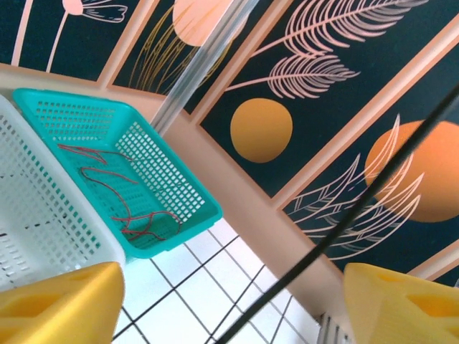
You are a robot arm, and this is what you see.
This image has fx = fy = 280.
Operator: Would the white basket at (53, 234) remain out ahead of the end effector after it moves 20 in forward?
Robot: no
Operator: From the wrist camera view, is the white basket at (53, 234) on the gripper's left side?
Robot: yes
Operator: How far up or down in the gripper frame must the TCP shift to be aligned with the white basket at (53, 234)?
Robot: down by 6.6 in
